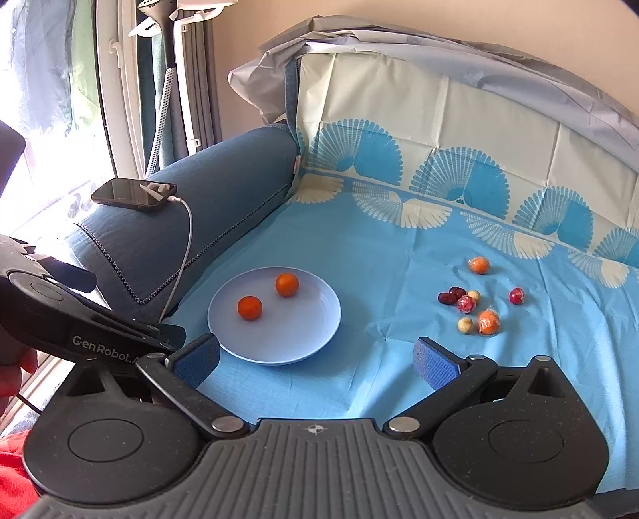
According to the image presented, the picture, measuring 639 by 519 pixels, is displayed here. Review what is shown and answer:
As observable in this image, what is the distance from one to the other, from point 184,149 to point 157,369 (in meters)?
1.12

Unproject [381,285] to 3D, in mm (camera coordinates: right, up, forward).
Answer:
(115, -31, 530)

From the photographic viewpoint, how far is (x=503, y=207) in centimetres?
67.5

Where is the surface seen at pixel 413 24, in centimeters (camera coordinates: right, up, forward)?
(28.1, 71.6, 62.8)

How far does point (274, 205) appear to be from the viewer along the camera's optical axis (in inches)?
29.40

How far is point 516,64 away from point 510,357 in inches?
28.65

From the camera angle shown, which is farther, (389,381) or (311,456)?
(389,381)

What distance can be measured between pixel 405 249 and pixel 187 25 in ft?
3.03

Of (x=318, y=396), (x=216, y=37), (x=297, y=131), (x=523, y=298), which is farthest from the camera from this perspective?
(x=216, y=37)

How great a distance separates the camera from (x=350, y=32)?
0.63 meters

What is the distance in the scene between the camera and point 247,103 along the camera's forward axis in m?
1.03

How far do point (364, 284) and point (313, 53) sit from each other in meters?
0.66

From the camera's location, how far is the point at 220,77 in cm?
98.3

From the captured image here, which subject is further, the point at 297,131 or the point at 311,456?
the point at 297,131

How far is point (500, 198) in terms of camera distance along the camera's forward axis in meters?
0.67

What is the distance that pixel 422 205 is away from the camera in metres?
0.74

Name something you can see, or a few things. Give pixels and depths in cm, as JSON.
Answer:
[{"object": "cloth-covered backrest", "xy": [439, 132], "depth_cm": 66.2}, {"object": "phone", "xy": [134, 194], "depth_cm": 43.2}, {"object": "pale blue plate", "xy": [312, 335], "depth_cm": 42.6}]

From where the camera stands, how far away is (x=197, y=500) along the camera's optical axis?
3.4 centimetres
